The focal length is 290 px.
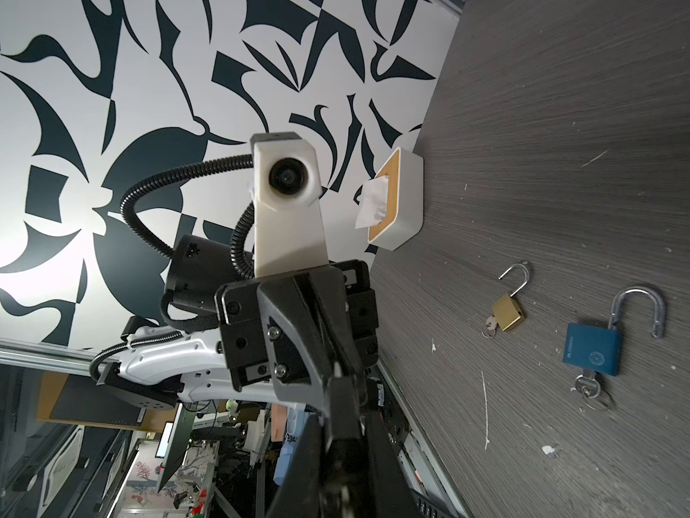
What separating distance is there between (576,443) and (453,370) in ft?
0.517

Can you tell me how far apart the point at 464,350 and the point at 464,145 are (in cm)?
32.6

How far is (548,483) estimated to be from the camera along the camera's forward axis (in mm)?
260

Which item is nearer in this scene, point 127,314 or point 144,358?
point 144,358

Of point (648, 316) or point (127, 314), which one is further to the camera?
point (127, 314)

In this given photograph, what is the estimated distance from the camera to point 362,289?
0.209 m

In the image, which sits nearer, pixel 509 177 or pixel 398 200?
pixel 509 177

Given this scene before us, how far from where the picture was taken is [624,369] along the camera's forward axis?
233 mm

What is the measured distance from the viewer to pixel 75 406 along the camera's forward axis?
74.1 cm

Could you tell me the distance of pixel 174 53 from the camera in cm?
58.9

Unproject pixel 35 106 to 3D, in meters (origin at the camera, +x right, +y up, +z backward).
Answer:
(-0.587, 0.272, -0.553)

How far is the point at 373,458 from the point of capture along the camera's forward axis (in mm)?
71

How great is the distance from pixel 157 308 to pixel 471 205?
0.718m

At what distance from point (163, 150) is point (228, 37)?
0.260 meters

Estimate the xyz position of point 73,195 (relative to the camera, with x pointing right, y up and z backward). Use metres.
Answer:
(-0.563, 0.124, -0.601)

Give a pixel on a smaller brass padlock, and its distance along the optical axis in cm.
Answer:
(507, 312), 33.3 cm

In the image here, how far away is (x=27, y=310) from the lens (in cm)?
63.3

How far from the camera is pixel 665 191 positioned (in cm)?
24.0

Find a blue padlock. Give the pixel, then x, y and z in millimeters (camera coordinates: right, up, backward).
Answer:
[592, 350], at (209, -72, -244)
